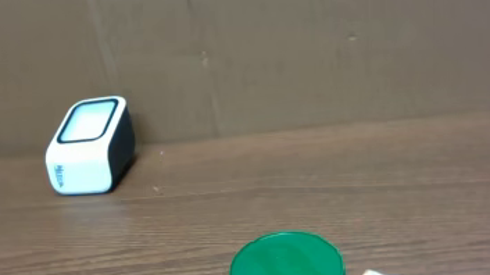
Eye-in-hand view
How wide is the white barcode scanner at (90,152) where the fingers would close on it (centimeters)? 11.4 cm
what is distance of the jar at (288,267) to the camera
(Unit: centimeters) 25.5 cm
